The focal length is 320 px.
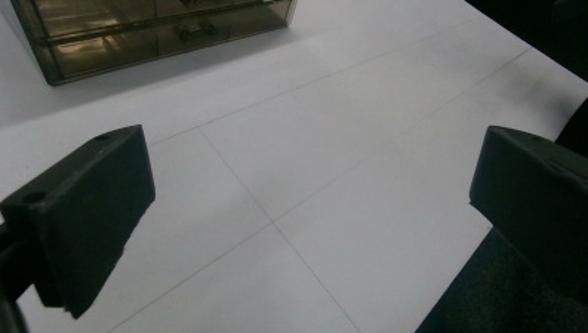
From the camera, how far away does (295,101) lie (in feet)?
0.928

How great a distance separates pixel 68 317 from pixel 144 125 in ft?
0.415

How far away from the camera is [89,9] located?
0.670 ft

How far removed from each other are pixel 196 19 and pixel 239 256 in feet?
0.643

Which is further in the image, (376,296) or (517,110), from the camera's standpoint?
(517,110)

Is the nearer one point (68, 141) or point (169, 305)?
point (169, 305)

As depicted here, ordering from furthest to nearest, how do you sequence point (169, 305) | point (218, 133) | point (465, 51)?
point (465, 51), point (218, 133), point (169, 305)

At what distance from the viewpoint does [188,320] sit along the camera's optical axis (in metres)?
0.162

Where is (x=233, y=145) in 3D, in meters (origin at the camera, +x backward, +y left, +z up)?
(-0.236, 0.045, 0.015)

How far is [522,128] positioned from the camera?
0.372 m

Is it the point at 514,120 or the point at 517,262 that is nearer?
the point at 517,262

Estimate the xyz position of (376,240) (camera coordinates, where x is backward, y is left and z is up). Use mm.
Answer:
(-225, -58, -52)

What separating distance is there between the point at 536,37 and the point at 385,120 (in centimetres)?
44.9

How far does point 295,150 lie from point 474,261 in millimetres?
163

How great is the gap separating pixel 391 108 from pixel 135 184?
28.0 cm

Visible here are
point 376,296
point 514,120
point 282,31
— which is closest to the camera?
point 376,296

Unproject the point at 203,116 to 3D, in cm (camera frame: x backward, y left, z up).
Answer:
(-24.5, 6.9, 3.9)

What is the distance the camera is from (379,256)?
218mm

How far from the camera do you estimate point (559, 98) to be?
17.32 inches

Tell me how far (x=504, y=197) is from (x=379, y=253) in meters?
0.149

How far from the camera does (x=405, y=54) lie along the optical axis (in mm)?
388

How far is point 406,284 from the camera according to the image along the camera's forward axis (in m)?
0.212

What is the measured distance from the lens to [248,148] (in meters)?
0.238
